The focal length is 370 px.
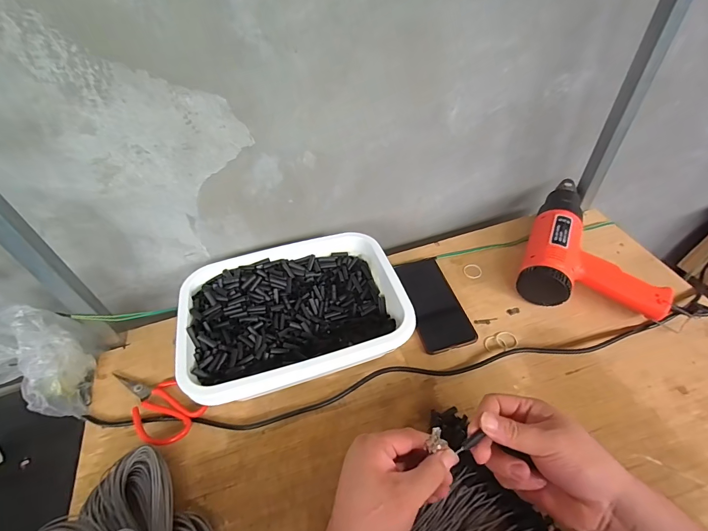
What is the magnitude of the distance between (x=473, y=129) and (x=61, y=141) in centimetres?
58.0

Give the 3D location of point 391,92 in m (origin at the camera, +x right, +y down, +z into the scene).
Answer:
(0.053, -0.245, 0.521)

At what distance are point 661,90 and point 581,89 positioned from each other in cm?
23.9

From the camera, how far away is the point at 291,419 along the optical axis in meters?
0.469

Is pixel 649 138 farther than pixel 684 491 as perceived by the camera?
Yes

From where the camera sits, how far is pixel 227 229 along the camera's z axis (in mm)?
586

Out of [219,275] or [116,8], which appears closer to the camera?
[116,8]

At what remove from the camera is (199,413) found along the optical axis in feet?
1.552

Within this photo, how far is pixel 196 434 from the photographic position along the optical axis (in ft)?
1.528

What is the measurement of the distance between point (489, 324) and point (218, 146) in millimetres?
460

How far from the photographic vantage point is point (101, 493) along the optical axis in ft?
1.347

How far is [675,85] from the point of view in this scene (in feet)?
2.364

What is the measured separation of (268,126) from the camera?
0.504m

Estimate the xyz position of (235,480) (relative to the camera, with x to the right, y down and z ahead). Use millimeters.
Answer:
(-138, 250, 427)

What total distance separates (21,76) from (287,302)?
1.274 feet

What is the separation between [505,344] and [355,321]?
0.213m

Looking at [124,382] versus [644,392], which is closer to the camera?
[644,392]

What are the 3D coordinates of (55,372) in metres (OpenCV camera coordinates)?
(-0.387, 0.138, 0.476)

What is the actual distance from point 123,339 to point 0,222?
0.241 meters

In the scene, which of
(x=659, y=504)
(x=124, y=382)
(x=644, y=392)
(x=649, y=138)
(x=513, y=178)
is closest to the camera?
(x=659, y=504)

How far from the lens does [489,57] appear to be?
20.97 inches

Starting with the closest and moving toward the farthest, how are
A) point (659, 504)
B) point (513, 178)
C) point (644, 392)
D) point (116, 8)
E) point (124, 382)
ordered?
point (659, 504), point (116, 8), point (644, 392), point (124, 382), point (513, 178)

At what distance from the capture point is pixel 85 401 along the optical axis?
506 millimetres
